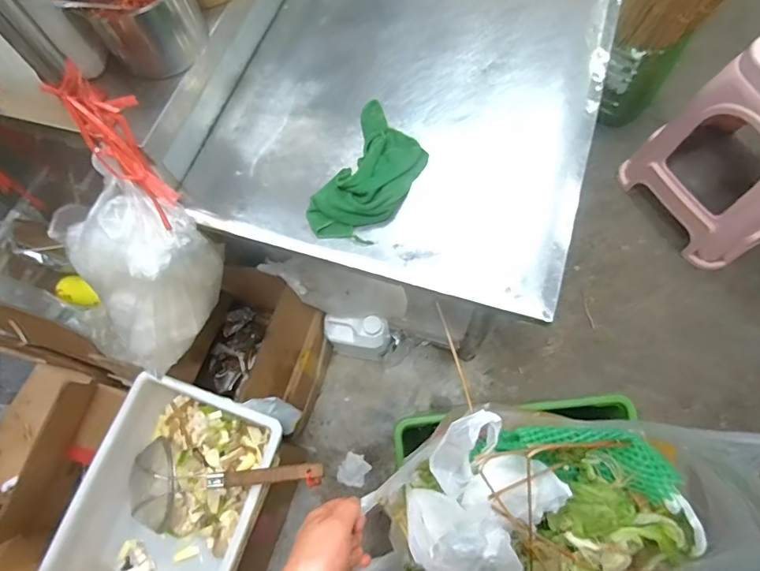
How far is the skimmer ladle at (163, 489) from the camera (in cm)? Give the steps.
Edge pixels: (137, 521), (322, 464)
Actual size ≈ 35.7 cm
Size in the image = sqrt((322 - 137)^2 + (521 - 464)^2) = 194 px
Focal length ≈ 460 px
Distance from the camera = focal length * actual size / size in the image = 460 * 35.7 / 194 = 84.6 cm
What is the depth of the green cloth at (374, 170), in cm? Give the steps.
Edge pixels: (384, 113), (314, 233)
Actual size ≈ 21.2 cm
Size in the image = sqrt((384 - 314)^2 + (233 - 113)^2) = 139 px
Distance from the camera = focal length * actual size / size in the image = 460 * 21.2 / 139 = 70.2 cm
